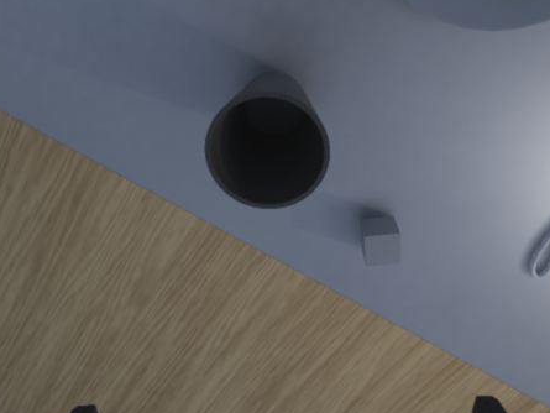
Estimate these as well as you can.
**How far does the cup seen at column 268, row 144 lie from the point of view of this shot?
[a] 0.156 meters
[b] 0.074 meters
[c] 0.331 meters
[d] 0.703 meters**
[c] 0.331 meters

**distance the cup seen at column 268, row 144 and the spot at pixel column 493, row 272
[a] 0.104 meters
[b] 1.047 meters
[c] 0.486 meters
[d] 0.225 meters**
[d] 0.225 meters

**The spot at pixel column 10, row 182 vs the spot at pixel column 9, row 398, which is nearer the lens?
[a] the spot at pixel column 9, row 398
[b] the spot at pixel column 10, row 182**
[b] the spot at pixel column 10, row 182

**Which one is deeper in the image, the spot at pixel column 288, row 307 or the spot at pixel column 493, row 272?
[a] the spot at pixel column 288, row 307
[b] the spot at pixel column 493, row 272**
[a] the spot at pixel column 288, row 307

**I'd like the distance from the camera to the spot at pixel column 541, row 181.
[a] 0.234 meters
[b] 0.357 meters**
[b] 0.357 meters

